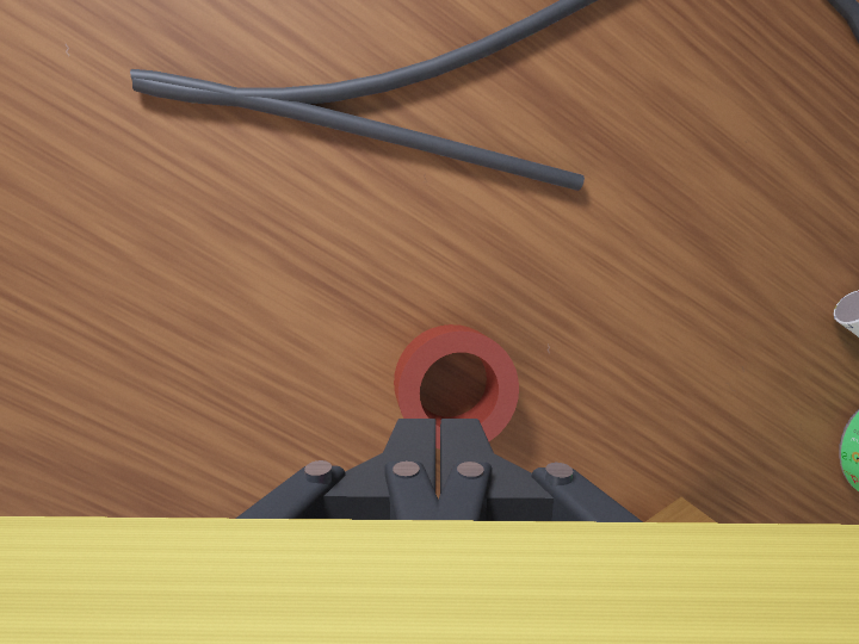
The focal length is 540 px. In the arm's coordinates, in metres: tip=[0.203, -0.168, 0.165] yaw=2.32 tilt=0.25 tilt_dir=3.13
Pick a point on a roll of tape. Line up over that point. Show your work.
Roll of tape: at (443, 344)
Going straight down, the gripper lands at: (393, 353)
Gap right in the picture ~ 0.018 m
Gap up in the picture ~ 0.006 m
Picture right, in the arm's axes = (cos(yaw), sin(yaw)) = (cos(2.32), sin(2.32)) = (-0.681, 0.732)
Picture up, in the arm's axes = (-sin(yaw), cos(yaw)) = (-0.732, -0.681)
Move = gap right * picture right + gap up * picture up = 0.018 * (-0.681, 0.732) + 0.006 * (-0.732, -0.681) = (-0.017, 0.009) m
Target = tip + move = (0.203, -0.168) + (-0.017, 0.009) = (0.186, -0.159) m
Distance to move = sqrt((-0.017)**2 + 0.009**2) = 0.019 m
Lined up before moving (within 0.02 m)? 0.019 < 0.02, so yes
